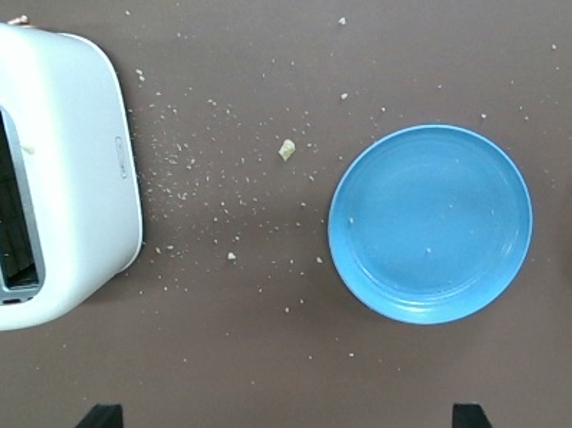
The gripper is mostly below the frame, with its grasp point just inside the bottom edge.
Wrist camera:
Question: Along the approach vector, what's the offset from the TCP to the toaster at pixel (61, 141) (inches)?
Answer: 9.2 inches

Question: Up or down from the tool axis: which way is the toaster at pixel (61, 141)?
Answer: up

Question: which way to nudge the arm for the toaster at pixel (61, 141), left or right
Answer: left

